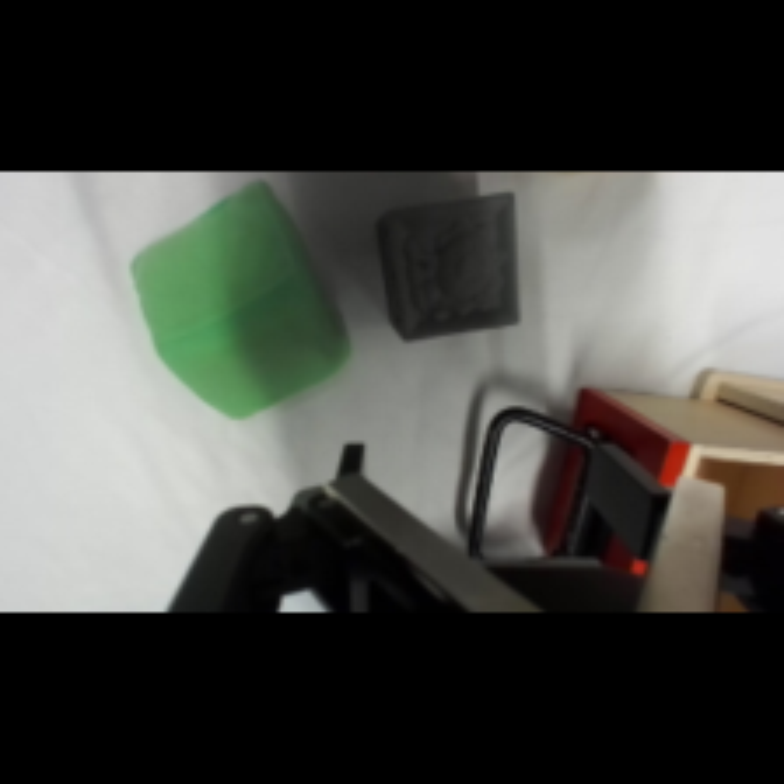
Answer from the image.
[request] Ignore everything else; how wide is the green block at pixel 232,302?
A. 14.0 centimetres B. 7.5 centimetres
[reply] B
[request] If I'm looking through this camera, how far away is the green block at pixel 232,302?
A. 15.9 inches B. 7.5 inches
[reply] B
